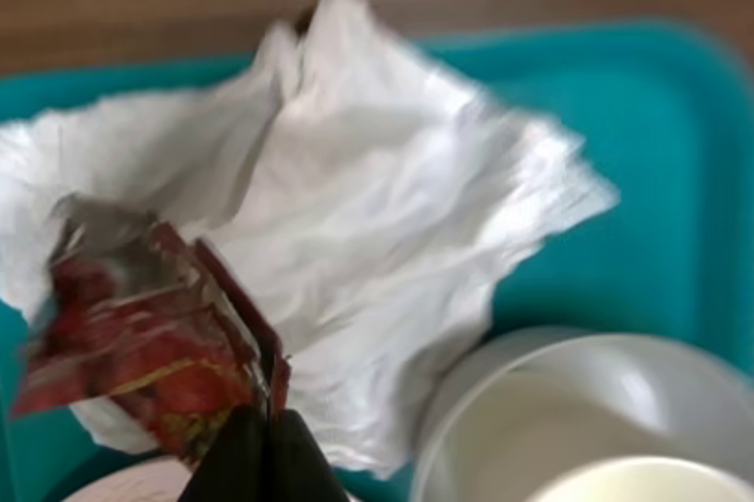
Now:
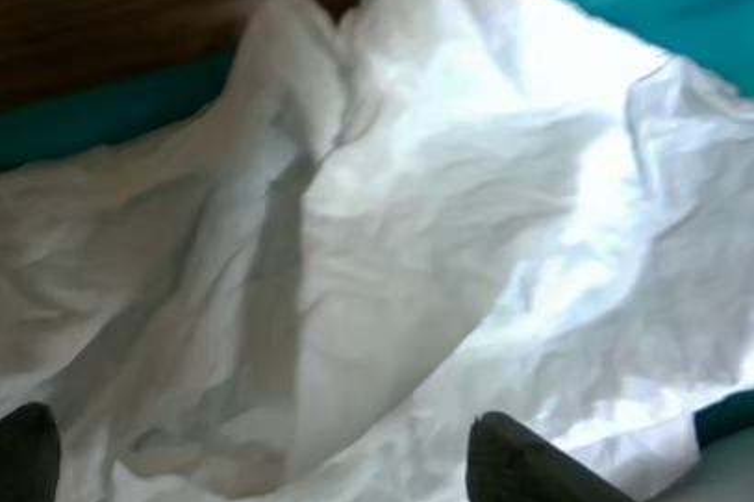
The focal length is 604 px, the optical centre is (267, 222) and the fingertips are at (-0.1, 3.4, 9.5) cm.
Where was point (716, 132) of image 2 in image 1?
[492, 133]
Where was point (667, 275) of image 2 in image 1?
[464, 203]
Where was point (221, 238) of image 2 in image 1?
[239, 141]
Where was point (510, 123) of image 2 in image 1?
[385, 108]
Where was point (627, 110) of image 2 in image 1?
[455, 120]
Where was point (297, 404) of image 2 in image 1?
[241, 209]
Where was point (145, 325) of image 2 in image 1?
[192, 182]
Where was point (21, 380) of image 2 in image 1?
[129, 199]
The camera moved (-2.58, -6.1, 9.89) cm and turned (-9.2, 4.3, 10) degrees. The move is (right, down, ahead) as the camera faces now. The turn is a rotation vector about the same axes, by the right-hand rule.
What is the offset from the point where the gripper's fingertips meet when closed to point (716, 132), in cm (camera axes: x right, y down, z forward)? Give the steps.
In image 1: (492, 133)
Lens distortion: small
Without the rotation = (492, 133) rotated by (9.2, -4.3, -10) degrees = (423, -1)
Parallax in x = 423 − 716 = -293 px
Pixels from centre = 423 − 267 = 156 px
Depth = (focal length × move right − pixels from centre × move ahead) ÷ parallax = (604 × (-2.58) − 156 × 9.89) ÷ (-293) = (-1558.32 − 1542.84) ÷ (-293) = -3101.16 ÷ (-293) = 10.6 cm
Right of the camera = (x − centre x) × depth ÷ focal length = (716 − 267) × 10.6 ÷ 604 = 7.9 cm
Down from the camera = (y − centre y) × depth ÷ focal length = (132 − 222) × 10.6 ÷ 604 = -1.6 cm
Offset = (right, down, depth) − fingertips = (7.9, -1.6, 10.6) − (-0.1, 3.4, 9.5) = (8.0, -5.0, 1.1) cm
Would the fingertips close on that exact spot? no
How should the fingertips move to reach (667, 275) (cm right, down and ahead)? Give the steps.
In image 1: (464, 203)
Lens distortion: small
Without the rotation = (464, 203) rotated by (9.2, -4.3, -10) degrees = (404, 76)
Parallax in x = 404 − 667 = -263 px
Pixels from centre = 404 − 267 = 137 px
Depth = (focal length × move right − pixels from centre × move ahead) ÷ parallax = (604 × (-2.58) − 137 × 9.89) ÷ (-263) = (-1558.32 − 1354.93) ÷ (-263) = -2913.25 ÷ (-263) = 11.1 cm
Right of the camera = (x − centre x) × depth ÷ focal length = (667 − 267) × 11.1 ÷ 604 = 7.4 cm
Down from the camera = (y − centre y) × depth ÷ focal length = (275 − 222) × 11.1 ÷ 604 = 1.0 cm
Offset = (right, down, depth) − fingertips = (7.4, 1.0, 11.1) − (-0.1, 3.4, 9.5) = (7.5, -2.4, 1.6) cm
Would the fingertips close on that exact spot? no
